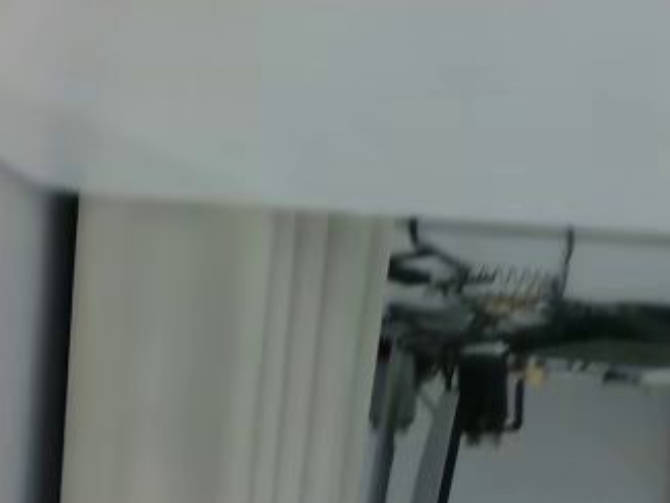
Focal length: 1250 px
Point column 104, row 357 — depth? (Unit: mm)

Approx. 757 millimeters

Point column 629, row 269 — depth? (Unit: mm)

Approx. 1271 millimeters

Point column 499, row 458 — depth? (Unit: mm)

Approx. 2949 millimeters

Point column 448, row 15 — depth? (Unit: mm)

Approx. 393 millimeters

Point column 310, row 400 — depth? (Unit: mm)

Approx. 810 millimeters

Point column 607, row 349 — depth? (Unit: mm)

Approx. 1736 millimeters

